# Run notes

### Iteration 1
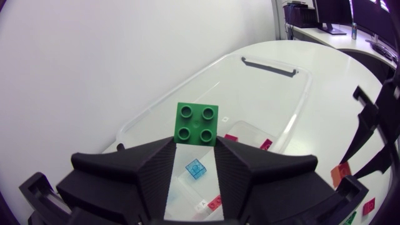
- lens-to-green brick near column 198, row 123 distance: 10 cm
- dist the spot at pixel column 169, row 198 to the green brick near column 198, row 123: 25 cm

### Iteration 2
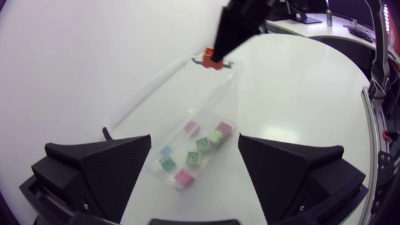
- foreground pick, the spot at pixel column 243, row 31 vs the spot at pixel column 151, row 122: the spot at pixel column 243, row 31
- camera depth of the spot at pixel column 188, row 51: 79 cm
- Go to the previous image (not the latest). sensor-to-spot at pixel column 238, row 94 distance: 33 cm
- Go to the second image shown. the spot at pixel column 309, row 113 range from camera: 30 cm
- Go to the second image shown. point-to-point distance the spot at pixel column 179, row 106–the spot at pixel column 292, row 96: 36 cm
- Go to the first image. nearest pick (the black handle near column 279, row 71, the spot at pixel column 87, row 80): the black handle near column 279, row 71
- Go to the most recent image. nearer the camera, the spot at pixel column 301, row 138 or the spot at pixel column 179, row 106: the spot at pixel column 301, row 138
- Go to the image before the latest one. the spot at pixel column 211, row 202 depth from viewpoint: 21 cm
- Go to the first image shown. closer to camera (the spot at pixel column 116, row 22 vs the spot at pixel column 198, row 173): the spot at pixel column 198, row 173
